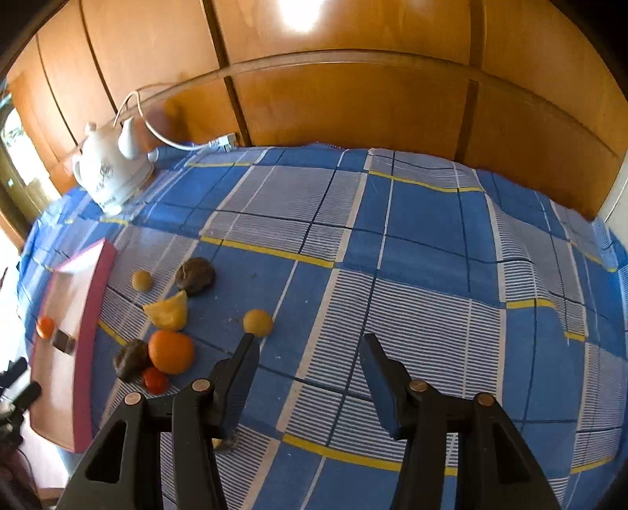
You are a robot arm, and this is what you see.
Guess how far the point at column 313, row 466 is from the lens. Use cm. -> About 13.3 cm
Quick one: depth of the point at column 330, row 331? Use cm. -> About 19.4 cm
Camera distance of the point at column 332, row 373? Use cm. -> About 17.4 cm
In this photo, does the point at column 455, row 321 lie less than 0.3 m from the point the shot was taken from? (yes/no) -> Yes
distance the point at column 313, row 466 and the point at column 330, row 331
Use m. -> About 0.111 m
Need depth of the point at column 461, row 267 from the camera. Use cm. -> About 20.7 cm
